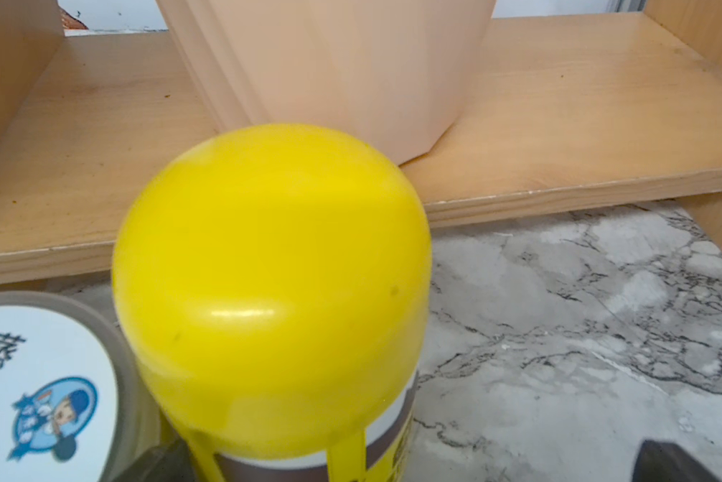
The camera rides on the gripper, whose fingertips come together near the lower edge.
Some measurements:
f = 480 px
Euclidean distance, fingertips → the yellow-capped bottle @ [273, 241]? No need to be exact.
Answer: 5 centimeters
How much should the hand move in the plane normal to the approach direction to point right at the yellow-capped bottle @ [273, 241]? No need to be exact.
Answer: left by 3 centimeters; up by 4 centimeters
